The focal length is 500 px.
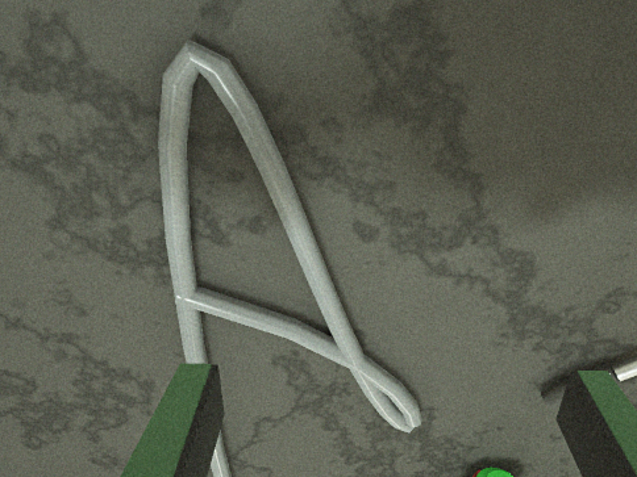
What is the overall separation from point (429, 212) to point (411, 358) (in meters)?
0.056

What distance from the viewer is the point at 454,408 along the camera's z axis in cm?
17.6

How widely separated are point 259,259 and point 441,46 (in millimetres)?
72

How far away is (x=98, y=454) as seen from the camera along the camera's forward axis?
19.5cm

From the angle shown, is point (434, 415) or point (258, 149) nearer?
point (258, 149)

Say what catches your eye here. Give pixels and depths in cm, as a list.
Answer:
- plug (615,369): 15.6 cm

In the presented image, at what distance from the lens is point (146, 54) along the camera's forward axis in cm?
10.9

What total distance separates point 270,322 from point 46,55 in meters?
0.085

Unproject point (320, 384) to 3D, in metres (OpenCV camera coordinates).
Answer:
(0.001, 0.050, 0.170)

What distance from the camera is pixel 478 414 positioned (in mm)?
178

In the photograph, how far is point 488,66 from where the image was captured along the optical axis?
10.8 centimetres

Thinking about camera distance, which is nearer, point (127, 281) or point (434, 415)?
point (127, 281)

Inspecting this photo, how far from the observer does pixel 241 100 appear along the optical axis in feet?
0.354

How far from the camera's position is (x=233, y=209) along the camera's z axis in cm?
13.1

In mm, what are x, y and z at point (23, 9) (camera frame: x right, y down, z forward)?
(-60, -46, 105)

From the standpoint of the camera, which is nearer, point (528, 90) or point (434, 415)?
point (528, 90)

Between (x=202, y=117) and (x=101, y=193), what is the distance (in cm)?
3.5

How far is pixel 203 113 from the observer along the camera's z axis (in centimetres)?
11.6
